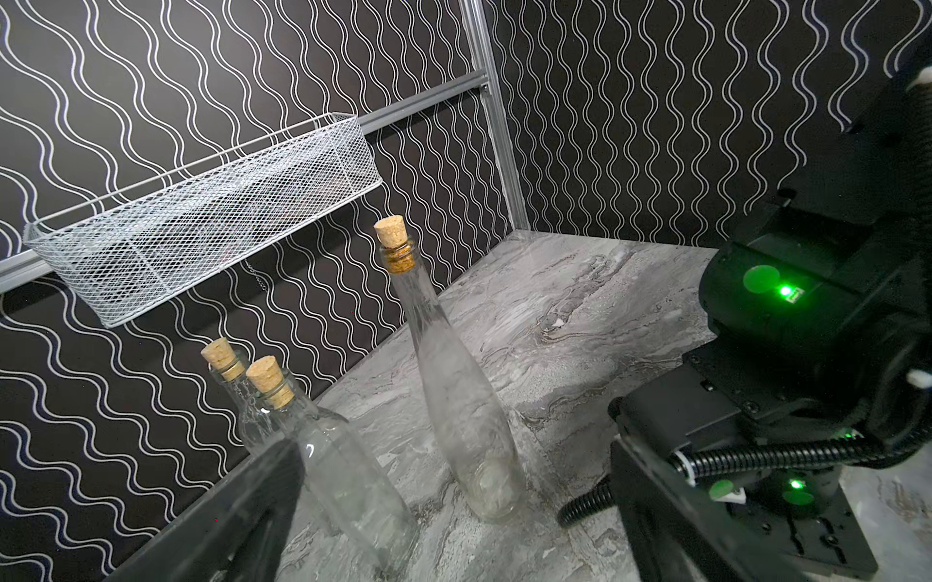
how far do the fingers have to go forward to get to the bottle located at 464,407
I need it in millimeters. 150 mm.
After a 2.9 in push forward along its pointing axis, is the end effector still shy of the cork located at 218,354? Yep.
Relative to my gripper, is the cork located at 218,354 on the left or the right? Left.
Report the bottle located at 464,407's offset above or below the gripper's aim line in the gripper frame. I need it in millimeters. 145 mm down.
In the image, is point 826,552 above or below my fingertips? Below.
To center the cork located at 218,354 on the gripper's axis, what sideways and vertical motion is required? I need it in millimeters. 226 mm left, 113 mm down.
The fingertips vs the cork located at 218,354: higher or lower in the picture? Lower.
